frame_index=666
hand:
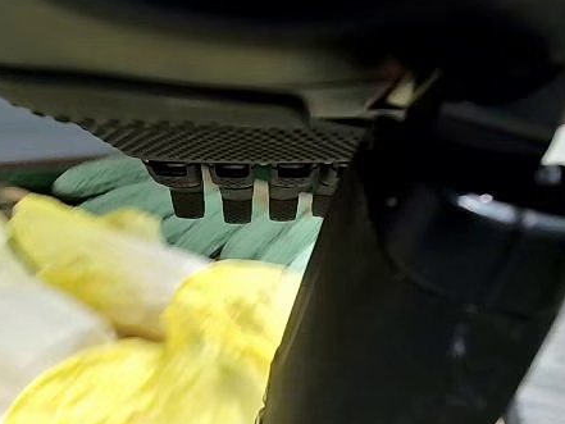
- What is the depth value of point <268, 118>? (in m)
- 0.066 m
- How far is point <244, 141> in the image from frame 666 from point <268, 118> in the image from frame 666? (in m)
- 0.013 m
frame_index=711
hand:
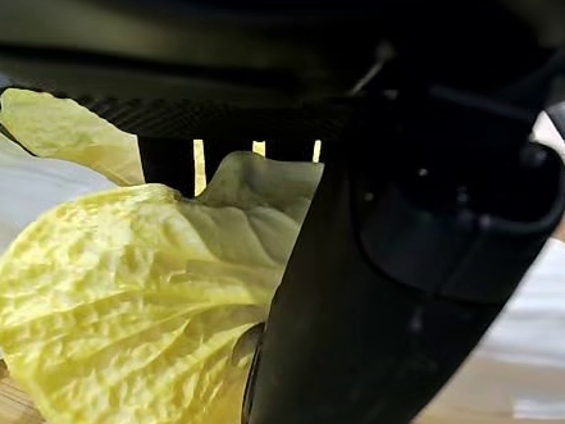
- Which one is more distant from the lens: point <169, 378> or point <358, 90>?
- Point <169, 378>
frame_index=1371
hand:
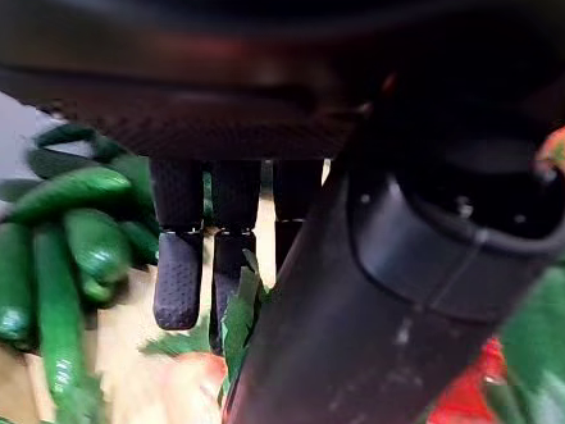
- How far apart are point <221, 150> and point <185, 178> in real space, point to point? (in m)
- 0.050 m
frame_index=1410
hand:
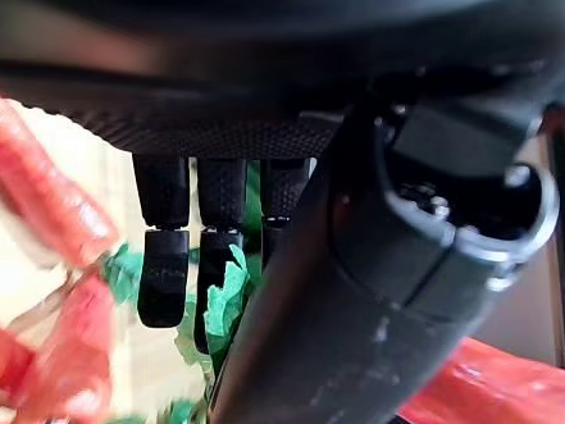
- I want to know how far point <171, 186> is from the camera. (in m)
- 0.131 m
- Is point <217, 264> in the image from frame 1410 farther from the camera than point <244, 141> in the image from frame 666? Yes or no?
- Yes
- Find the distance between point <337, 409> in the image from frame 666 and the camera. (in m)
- 0.061 m
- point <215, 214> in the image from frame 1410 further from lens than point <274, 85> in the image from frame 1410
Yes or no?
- Yes
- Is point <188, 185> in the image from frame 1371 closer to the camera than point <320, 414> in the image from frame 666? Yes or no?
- No
